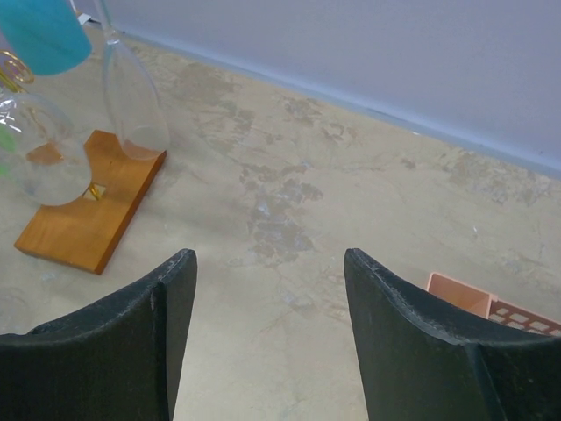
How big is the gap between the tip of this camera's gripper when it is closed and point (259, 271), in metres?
0.354

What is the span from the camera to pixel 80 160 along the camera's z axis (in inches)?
13.84

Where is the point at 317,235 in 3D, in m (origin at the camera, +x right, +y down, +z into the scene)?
(0.051, 0.035, 0.526)

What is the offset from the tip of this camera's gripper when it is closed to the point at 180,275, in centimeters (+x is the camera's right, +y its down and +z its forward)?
(-2.8, 0.3, -3.0)

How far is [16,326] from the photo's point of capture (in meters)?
0.451

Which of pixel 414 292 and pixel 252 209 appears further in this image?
pixel 252 209

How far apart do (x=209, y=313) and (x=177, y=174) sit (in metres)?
0.223

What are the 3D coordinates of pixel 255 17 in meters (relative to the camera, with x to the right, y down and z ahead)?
(-0.041, -0.316, 0.624)

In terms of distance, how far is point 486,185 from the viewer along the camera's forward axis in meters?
0.577

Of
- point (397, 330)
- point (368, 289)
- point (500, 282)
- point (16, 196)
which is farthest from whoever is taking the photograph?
point (16, 196)

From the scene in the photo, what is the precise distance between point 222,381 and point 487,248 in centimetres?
38.9

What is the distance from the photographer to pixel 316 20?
23.00 inches

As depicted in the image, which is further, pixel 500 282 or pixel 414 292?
pixel 500 282

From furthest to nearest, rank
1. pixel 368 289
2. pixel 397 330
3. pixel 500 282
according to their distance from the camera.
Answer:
pixel 500 282
pixel 368 289
pixel 397 330

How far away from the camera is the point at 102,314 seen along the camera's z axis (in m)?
0.083

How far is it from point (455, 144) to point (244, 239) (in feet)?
1.235

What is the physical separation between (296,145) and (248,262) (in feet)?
0.705

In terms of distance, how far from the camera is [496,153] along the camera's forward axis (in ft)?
2.004

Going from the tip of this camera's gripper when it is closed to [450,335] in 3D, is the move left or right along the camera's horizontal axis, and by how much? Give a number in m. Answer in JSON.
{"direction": "right", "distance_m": 0.034}

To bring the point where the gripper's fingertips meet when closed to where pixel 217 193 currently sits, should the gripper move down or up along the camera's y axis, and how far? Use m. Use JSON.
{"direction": "up", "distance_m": 0.043}

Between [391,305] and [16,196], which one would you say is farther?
[16,196]

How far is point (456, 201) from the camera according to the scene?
1.840 ft

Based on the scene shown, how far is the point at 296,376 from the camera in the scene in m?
0.430

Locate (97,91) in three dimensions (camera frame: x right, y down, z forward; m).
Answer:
(-0.323, -0.210, 0.668)

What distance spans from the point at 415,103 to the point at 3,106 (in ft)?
1.844

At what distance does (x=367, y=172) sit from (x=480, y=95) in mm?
202

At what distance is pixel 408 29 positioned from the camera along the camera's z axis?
1.763 feet
